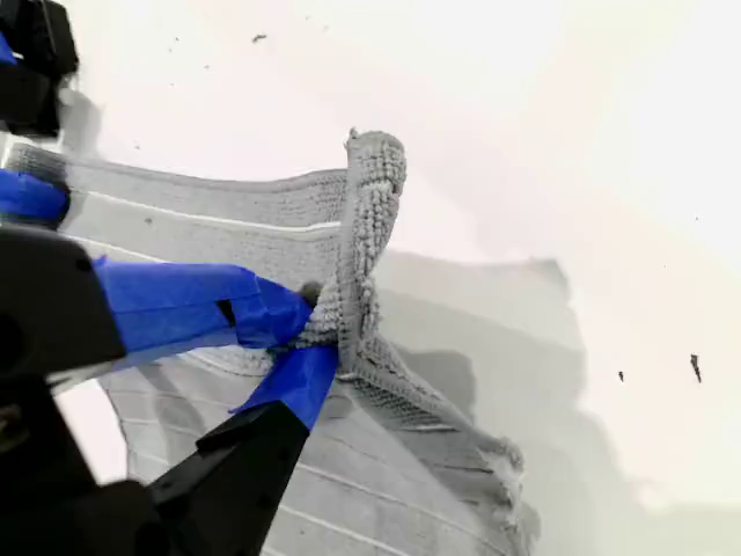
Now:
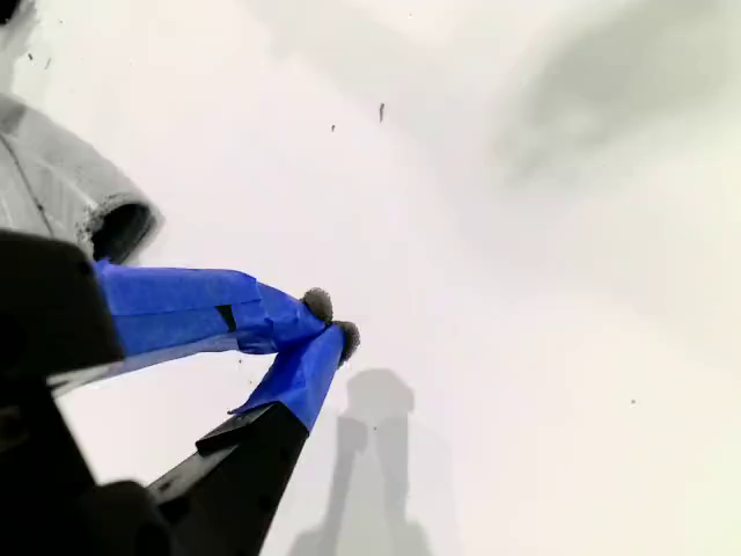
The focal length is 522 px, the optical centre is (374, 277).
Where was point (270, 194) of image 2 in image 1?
[543, 428]
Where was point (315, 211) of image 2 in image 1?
[618, 461]
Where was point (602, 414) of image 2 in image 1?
out of view
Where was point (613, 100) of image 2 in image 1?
out of view
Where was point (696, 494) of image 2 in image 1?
out of view
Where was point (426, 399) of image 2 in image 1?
out of view
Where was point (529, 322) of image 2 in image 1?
out of view
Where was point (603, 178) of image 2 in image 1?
out of view
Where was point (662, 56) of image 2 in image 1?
out of view
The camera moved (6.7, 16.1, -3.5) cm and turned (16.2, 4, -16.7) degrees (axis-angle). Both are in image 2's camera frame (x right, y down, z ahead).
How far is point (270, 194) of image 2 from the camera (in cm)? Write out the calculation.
Same point in image 1: (543, 428)
Lens distortion: small
Corrected for the turn = (543, 428) rotated by (-16.2, -4, 16.7) degrees = (446, 646)
Shift in y = 646 - 194 = 452 px
Pixels from centre = 646 - 277 = 369 px
Depth = (focal length × move down - pixels from centre × move ahead) / shift = (522 × 16.1 - 369 × (-3.5)) / 452 = (8404.2 - (-1291.5)) / 452 = 9695.7 / 452 = 21.5 cm
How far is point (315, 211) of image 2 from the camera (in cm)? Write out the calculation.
Same point in image 1: (618, 461)
Lens distortion: small
Corrected for the turn = (618, 461) rotated by (-16.2, -4, 16.7) degrees = (519, 712)
Shift in y = 712 - 211 = 501 px
Pixels from centre = 712 - 277 = 435 px
Depth = (focal length × move down - pixels from centre × move ahead) / shift = (522 × 16.1 - 435 × (-3.5)) / 501 = (8404.2 - (-1522.5)) / 501 = 9926.7 / 501 = 19.8 cm
